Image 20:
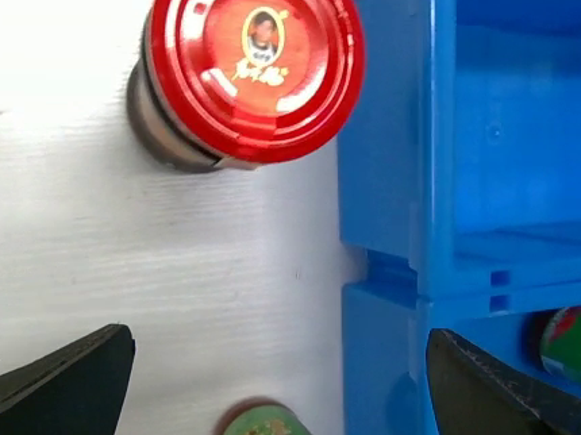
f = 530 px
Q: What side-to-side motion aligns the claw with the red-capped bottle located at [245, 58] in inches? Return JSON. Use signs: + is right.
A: {"right_in": -0.4}
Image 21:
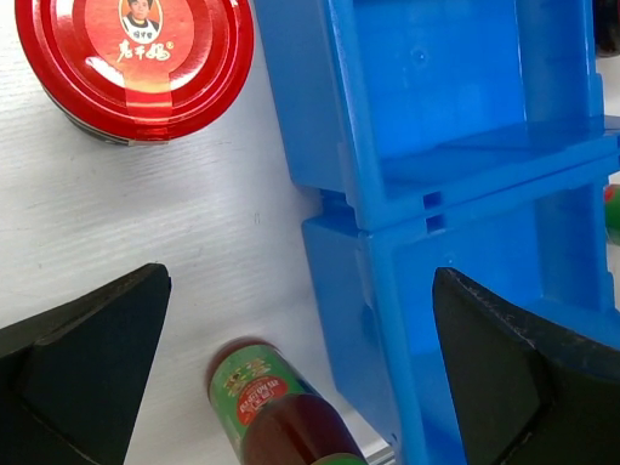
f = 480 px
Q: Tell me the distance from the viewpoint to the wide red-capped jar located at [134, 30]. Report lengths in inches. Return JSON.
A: {"value_in": 5.3}
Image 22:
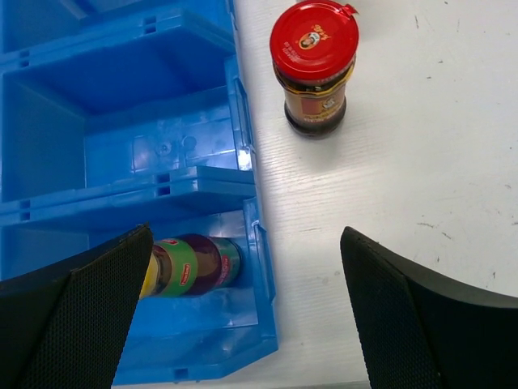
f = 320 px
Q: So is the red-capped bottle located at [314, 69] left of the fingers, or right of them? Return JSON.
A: {"value": "right"}
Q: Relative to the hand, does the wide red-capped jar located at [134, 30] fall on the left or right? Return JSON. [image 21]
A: {"value": "left"}
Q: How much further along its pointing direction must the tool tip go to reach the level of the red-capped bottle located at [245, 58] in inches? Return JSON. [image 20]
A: {"value_in": 2.5}
